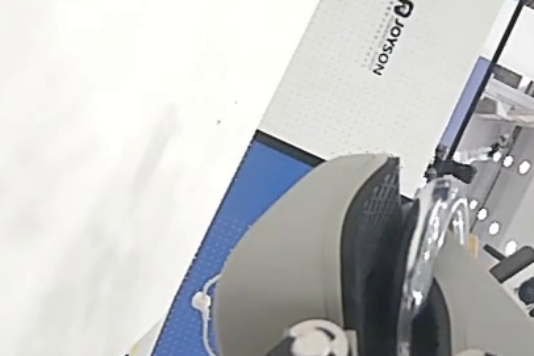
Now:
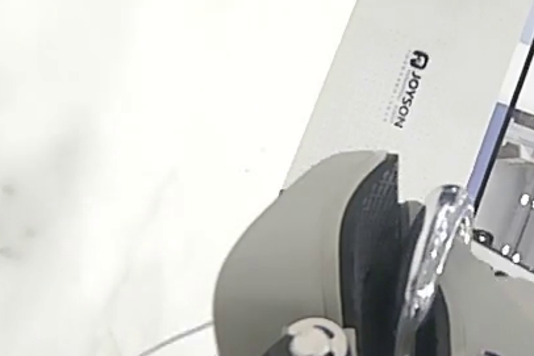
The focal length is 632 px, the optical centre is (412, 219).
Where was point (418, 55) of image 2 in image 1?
[403, 2]
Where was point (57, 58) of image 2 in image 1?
[26, 24]
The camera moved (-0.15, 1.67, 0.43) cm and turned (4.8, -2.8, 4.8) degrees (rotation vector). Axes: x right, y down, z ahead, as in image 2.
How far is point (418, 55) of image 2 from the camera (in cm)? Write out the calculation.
Same point in image 1: (403, 2)
Lens distortion: small
With the camera's turn undone = (403, 2) rotated by (-4.8, 2.8, -4.8) degrees = (418, 60)
Disparity in y = 60 − 55 = 5 px, too small to triangulate
Estimated depth ≈ 297.1 cm
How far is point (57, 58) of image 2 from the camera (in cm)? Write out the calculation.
Same point in image 1: (26, 24)
Lens distortion: too large to triangulate
Estimated depth ≈ 19.5 cm
